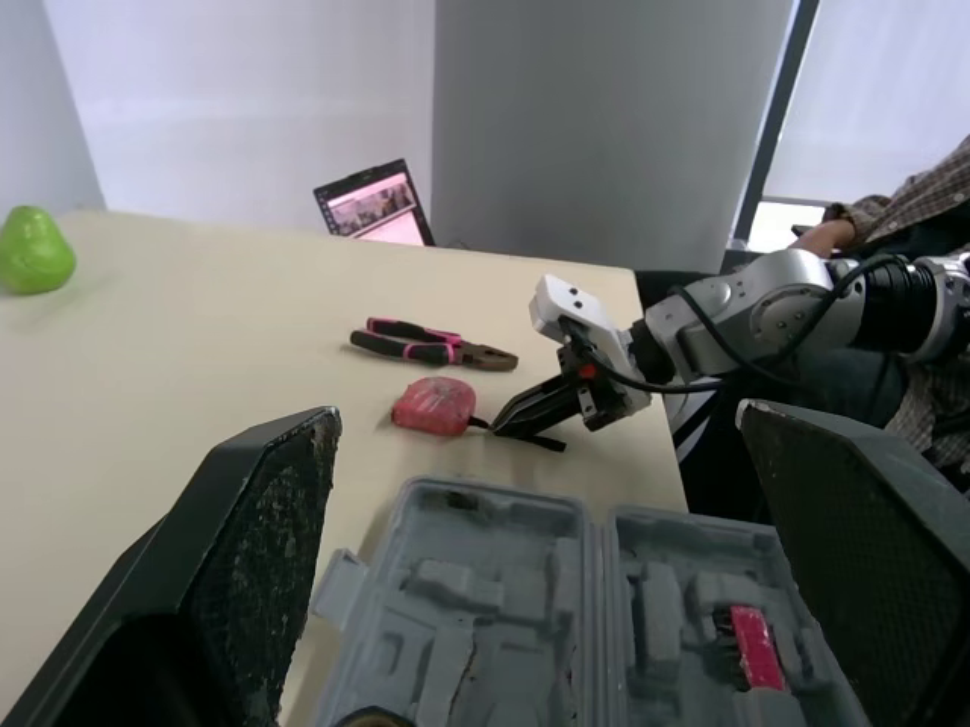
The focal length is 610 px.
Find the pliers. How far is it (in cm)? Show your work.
Position in the image: (440, 347)
Edges: (354, 330), (516, 363)
Size in the image = sqrt((516 - 354)^2 + (363 - 330)^2) = 165 px
Actual size ≈ 14.7 cm
Depth = focal length * actual size / size in the image = 610 * 14.7 / 165 = 54.3 cm
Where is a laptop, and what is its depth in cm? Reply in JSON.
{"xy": [369, 205], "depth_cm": 96.8}
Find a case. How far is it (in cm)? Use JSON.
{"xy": [500, 612], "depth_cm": 30.4}
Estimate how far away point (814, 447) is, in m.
0.08
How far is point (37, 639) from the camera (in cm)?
28.7
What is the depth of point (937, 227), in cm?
93.0
